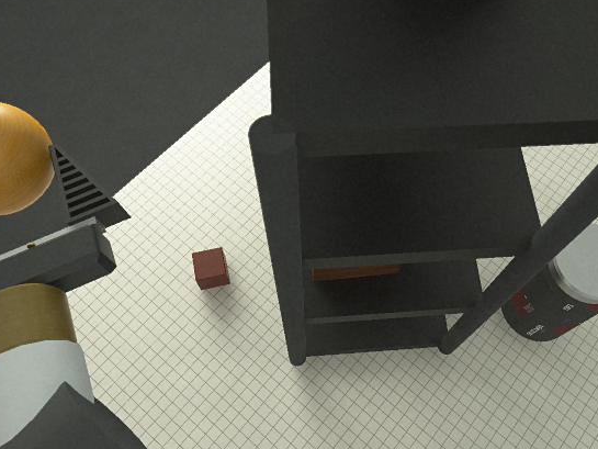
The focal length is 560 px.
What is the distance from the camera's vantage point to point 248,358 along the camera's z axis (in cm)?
58.0

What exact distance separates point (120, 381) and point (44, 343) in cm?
27.0

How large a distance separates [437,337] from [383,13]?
0.41m

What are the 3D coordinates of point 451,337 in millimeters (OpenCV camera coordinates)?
(147, 109, 526)

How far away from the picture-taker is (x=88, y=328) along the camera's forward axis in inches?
23.55

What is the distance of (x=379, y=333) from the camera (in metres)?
0.57

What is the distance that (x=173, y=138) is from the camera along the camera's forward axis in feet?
4.63

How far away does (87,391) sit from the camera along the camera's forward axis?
326 millimetres

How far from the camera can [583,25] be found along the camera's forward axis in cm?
23.0

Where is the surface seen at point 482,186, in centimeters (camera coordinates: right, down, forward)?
(11.6, -2.4, 34.6)

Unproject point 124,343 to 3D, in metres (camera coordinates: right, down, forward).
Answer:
(-0.179, 0.123, 0.591)

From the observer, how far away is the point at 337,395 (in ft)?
1.84

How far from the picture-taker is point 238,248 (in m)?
0.63

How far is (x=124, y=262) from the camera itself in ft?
2.06

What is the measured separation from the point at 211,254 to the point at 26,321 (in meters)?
0.28
